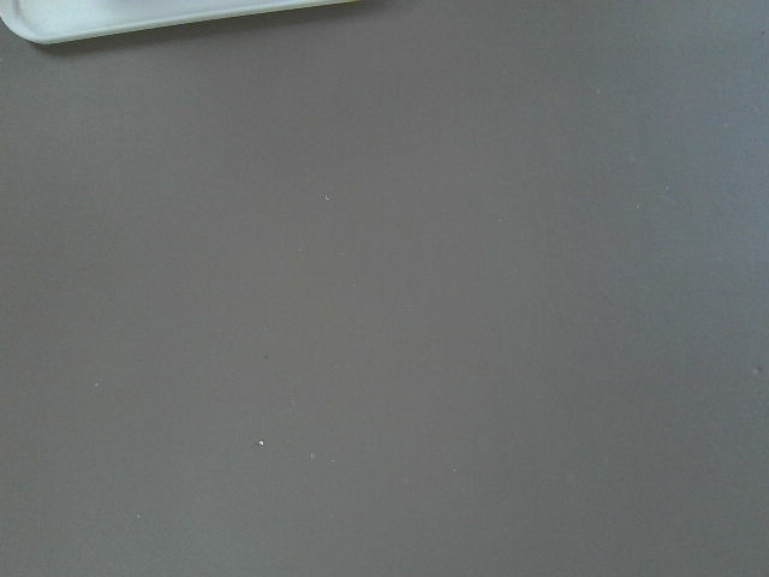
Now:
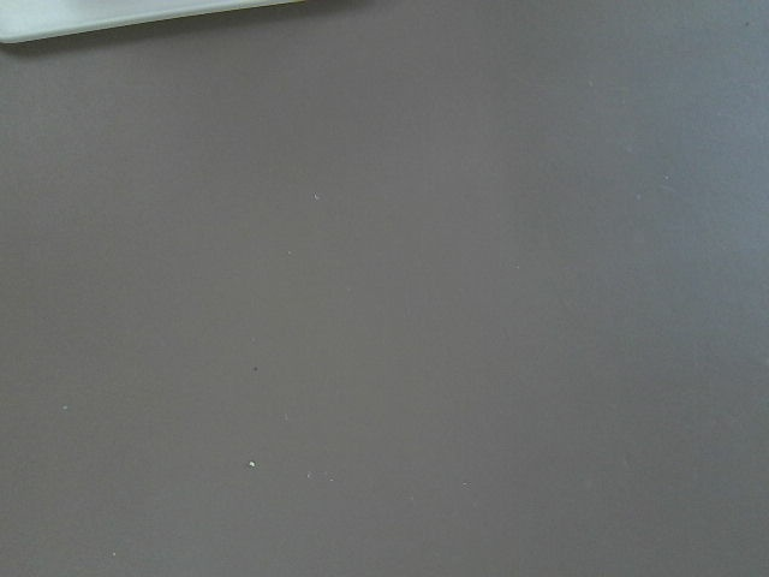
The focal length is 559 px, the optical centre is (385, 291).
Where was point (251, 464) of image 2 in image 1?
[260, 443]
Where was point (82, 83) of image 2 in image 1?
[111, 83]
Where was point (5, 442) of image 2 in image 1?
[43, 413]
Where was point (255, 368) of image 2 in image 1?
[266, 356]
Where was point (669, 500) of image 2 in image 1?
[648, 496]
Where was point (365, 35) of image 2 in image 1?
[379, 40]
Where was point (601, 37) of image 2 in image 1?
[612, 45]
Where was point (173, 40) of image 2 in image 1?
[196, 42]
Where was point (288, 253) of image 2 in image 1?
[300, 250]
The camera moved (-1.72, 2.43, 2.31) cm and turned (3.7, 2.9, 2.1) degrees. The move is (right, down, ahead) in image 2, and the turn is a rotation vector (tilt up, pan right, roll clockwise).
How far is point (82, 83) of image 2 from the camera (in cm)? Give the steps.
Match in image 1: (111, 83)
Lens distortion: small
Corrected for the turn = (111, 83) rotated by (-3.7, -2.9, -2.1) degrees = (74, 129)
Parallax in y = 129 - 83 = 46 px
Pixels from centre = 129 - 291 = -162 px
Depth = (focal length * move down - pixels from centre * move ahead) / parallax = (559 * 2.43 - (-162) * 2.31) / 46 = (1358.37 - (-374.22)) / 46 = 1732.59 / 46 = 37.7 cm
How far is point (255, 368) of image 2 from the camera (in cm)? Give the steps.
Match in image 1: (266, 356)
Lens distortion: small
Corrected for the turn = (266, 356) rotated by (-3.7, -2.9, -2.1) degrees = (238, 399)
Parallax in y = 399 - 368 = 31 px
Pixels from centre = 399 - 291 = 108 px
Depth = (focal length * move down - pixels from centre * move ahead) / parallax = (559 * 2.43 - 108 * 2.31) / 31 = (1358.37 - 249.48) / 31 = 1108.89 / 31 = 35.8 cm
